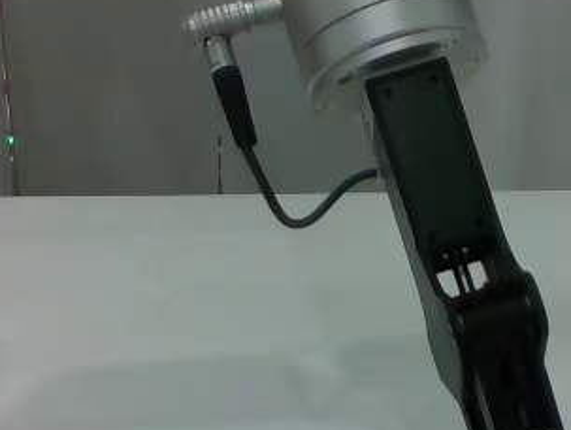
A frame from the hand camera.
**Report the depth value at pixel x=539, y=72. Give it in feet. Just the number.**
5.2

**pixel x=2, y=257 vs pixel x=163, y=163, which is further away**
pixel x=163, y=163

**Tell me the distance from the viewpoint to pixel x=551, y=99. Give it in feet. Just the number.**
5.0

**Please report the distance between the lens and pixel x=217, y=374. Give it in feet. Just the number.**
1.8

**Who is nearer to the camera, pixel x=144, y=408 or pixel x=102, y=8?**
pixel x=144, y=408

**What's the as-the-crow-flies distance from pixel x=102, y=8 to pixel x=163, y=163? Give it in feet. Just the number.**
1.0

